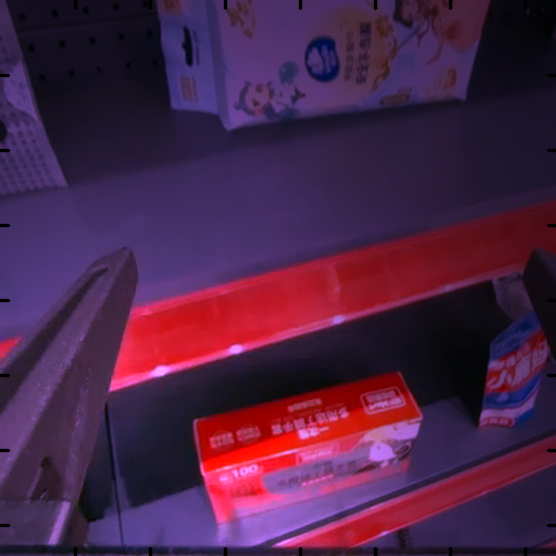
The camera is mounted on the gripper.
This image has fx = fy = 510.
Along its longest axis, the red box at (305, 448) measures 24 centimeters.
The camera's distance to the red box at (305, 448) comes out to 52 centimeters.
